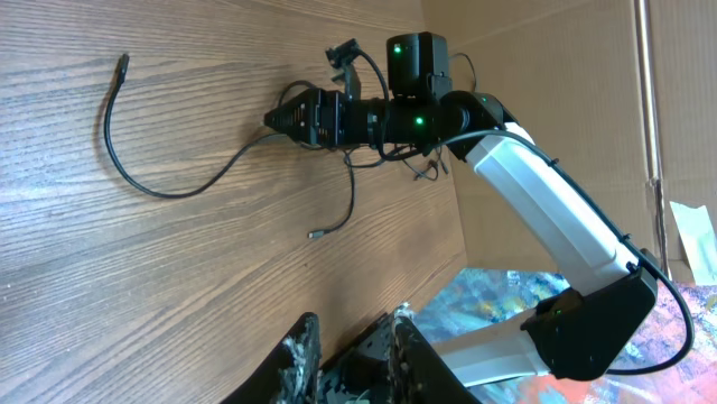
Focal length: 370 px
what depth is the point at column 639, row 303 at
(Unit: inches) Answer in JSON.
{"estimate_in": 12.0}
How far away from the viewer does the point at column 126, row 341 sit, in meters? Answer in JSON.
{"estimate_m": 0.389}
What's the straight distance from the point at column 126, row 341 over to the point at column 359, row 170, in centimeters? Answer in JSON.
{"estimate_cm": 45.5}
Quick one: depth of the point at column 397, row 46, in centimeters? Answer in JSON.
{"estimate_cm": 42.4}
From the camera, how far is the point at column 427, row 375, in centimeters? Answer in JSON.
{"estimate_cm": 6.2}
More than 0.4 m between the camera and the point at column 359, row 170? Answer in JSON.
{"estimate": true}
